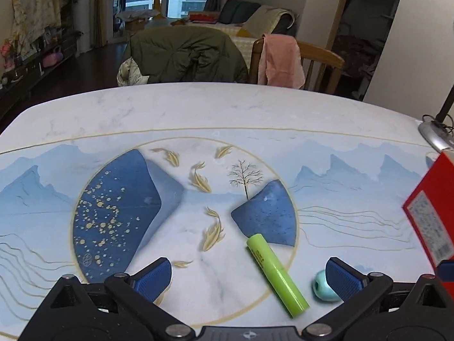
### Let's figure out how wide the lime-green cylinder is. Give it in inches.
0.7 inches

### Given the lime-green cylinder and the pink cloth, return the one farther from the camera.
The pink cloth

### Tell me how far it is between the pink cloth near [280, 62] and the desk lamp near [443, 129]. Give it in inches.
28.8 inches

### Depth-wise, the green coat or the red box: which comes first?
The red box

